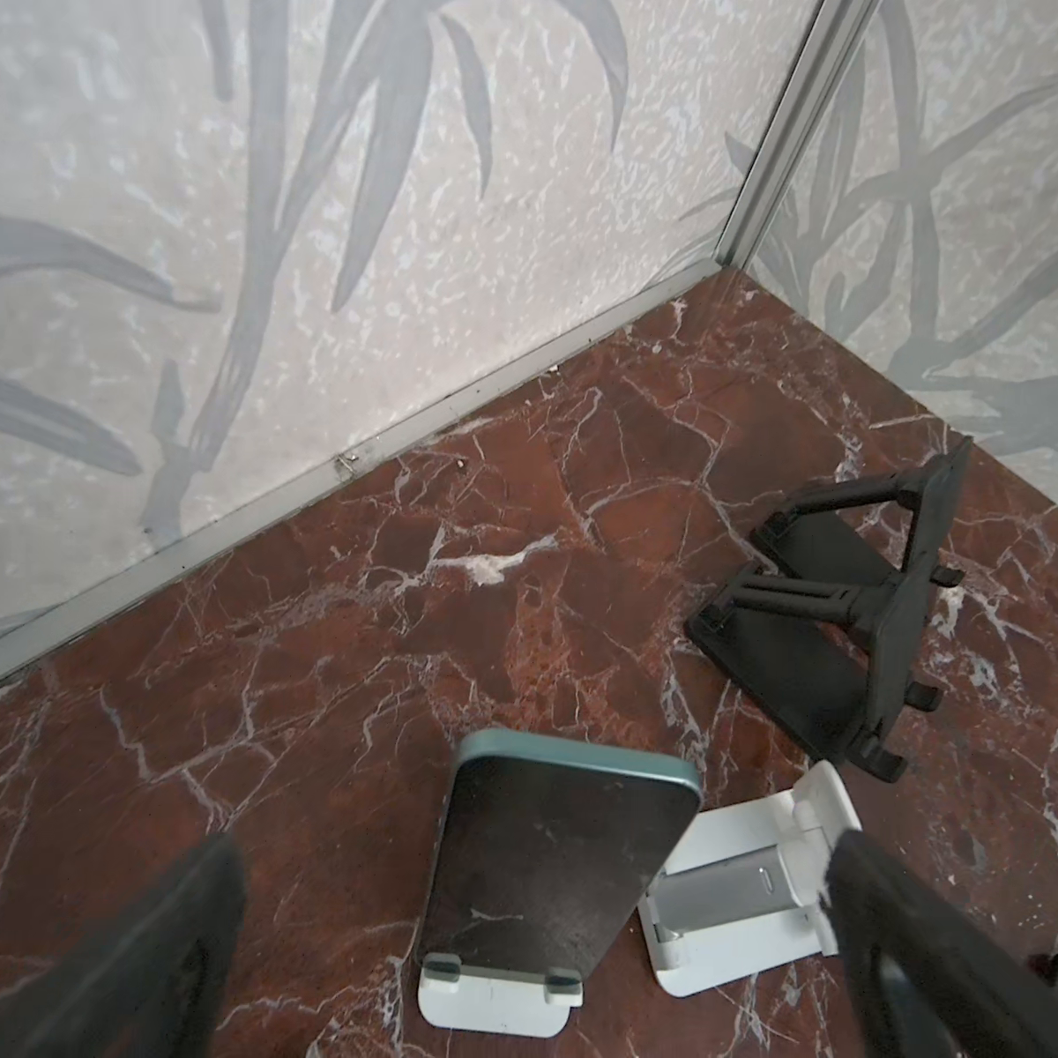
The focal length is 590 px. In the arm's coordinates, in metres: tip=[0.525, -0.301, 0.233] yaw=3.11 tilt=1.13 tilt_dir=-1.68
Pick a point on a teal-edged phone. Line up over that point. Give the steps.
Teal-edged phone: at (547, 905)
Where the gripper would land: (466, 943)
Error right in the picture ≈ 0.025 m
Error up in the picture ≈ 0.008 m
Picture right, in the arm's axes = (cos(yaw), sin(yaw)) = (cos(3.11), sin(3.11)) = (-1.000, 0.032)
Picture up, in the arm's axes = (-sin(yaw), cos(yaw)) = (-0.032, -1.000)
Move = error right × picture right + error up × picture up = 0.025 × (-1.000, 0.032) + 0.008 × (-0.032, -1.000) = (-0.025, -0.007) m
Target = tip + move = (0.525, -0.301) + (-0.025, -0.007) = (0.500, -0.308) m
Length of the move = √((-0.025)² + (-0.007)²) = 0.026 m
Lined up already (within 0.02 m)? 0.026 ≥ 0.02, so no
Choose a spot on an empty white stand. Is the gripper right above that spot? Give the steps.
Empty white stand: at (727, 905)
Where the gripper would land: (466, 943)
Error right in the picture ≈ 0.110 m
Error up in the picture ≈ 0.014 m
Picture right, in the arm's axes = (cos(yaw), sin(yaw)) = (cos(3.11), sin(3.11)) = (-1.000, 0.032)
Picture up, in the arm's axes = (-sin(yaw), cos(yaw)) = (-0.032, -1.000)
Move = error right × picture right + error up × picture up = 0.110 × (-1.000, 0.032) + 0.014 × (-0.032, -1.000) = (-0.110, -0.010) m
Target = tip + move = (0.525, -0.301) + (-0.110, -0.010) = (0.415, -0.311) m
Length of the move = √((-0.110)² + (-0.010)²) = 0.110 m
Lined up (within 0.02 m)? 0.110 ≥ 0.02, so no
